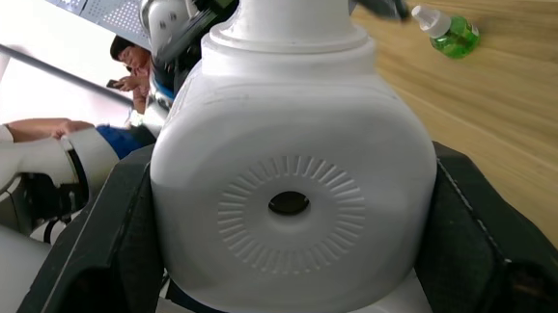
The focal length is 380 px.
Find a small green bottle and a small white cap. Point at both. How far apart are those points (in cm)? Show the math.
Small green bottle: pixel (454, 37), depth ~ 41.8 cm
Small white cap: pixel (434, 22), depth ~ 41.2 cm
Difference in the image plane ~ 2.9 cm
Depth difference = 41.8 - 41.2 = 0.6 cm
Straight-line distance = sqrt(difference in the image plane**2 + depth difference**2) = sqrt(2.9**2 + 0.6**2) = 3.0 cm
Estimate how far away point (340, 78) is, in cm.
7.1
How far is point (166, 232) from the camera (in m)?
0.077
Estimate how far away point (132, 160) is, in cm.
8.4
